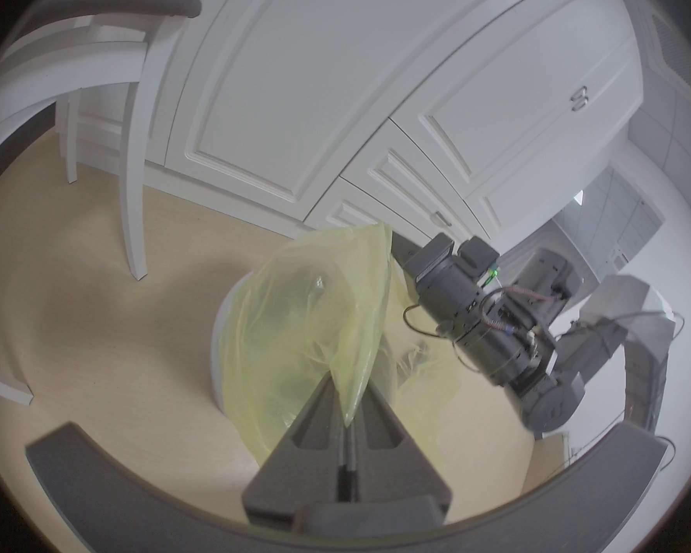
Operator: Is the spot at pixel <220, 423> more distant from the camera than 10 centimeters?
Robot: Yes.
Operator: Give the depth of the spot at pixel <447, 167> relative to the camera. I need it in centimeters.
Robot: That's 48.6 centimeters.
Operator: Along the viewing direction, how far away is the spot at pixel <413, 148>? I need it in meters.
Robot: Looks like 0.429 meters.
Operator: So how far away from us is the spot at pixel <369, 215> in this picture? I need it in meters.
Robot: Around 0.600 meters.
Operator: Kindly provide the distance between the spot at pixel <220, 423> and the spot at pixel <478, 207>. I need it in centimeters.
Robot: About 93.7 centimeters.
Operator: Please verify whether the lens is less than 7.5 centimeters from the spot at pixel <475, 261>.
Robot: No.
